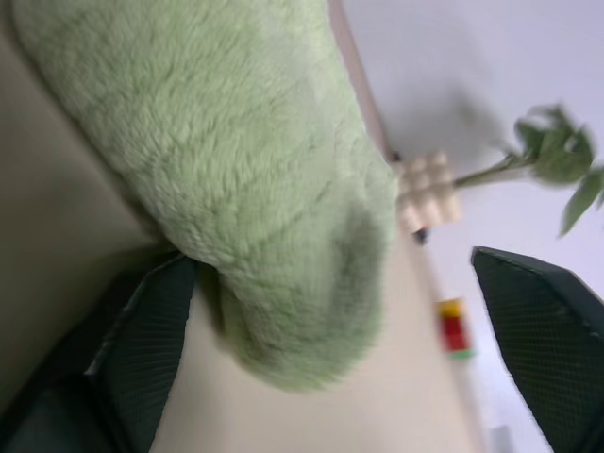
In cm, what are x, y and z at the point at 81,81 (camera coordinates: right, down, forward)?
(-3.9, -2.6, 6.6)

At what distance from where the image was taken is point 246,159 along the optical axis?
0.247 ft

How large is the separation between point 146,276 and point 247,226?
2.1cm

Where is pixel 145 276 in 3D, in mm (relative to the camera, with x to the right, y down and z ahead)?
(-29, 9, 69)

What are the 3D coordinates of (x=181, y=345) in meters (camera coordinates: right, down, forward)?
(-0.025, 0.024, 0.076)

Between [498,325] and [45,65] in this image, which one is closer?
[45,65]

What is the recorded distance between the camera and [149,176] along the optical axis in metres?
0.072

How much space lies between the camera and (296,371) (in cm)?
9.6

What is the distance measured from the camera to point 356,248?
103 mm

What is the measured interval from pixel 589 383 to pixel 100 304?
8.6cm

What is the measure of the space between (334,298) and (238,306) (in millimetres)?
24

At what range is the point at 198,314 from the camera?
83 millimetres

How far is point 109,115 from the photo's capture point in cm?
6.8

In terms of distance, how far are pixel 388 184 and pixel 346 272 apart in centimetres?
7.1

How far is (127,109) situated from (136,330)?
39 millimetres

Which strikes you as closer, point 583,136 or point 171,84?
point 171,84

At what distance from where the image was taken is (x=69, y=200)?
0.226ft

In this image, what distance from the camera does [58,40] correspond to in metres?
0.064

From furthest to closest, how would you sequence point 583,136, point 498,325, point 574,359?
point 583,136
point 498,325
point 574,359

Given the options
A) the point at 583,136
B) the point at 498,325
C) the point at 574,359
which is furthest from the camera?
the point at 583,136

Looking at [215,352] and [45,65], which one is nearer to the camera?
[45,65]

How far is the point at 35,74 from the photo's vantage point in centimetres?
6.6
